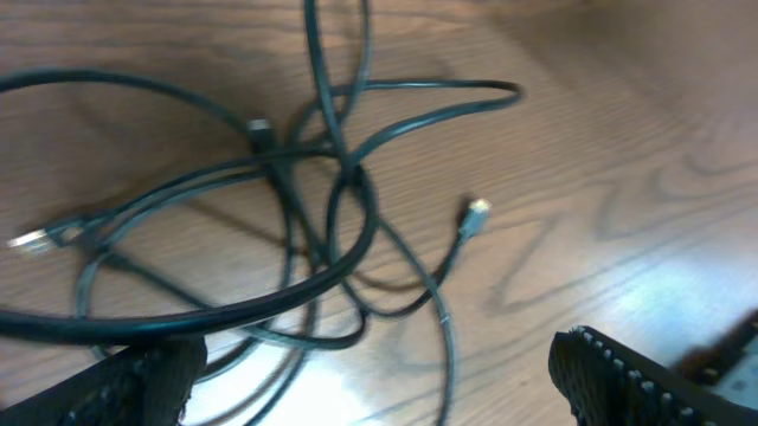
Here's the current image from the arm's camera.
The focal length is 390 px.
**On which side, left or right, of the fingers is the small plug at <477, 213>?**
right

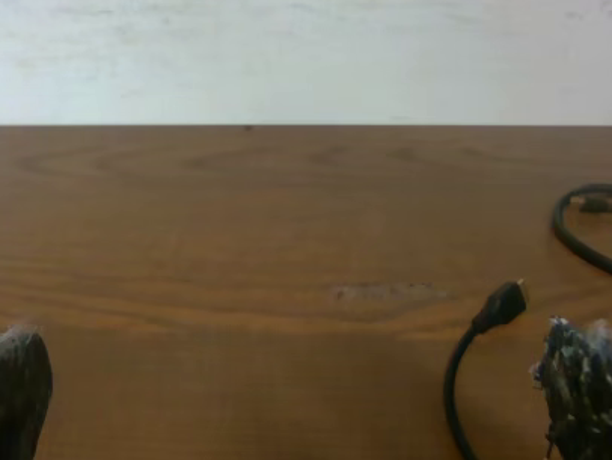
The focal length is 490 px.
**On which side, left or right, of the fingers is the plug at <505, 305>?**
right

